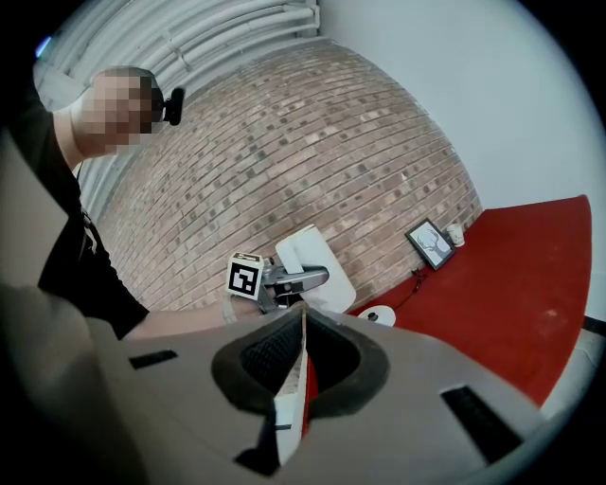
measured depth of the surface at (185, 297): 24.9 in
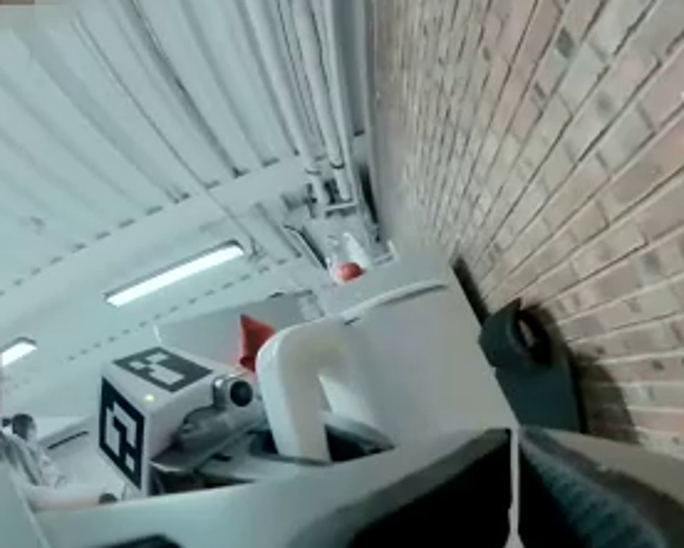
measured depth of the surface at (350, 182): 107.7 in
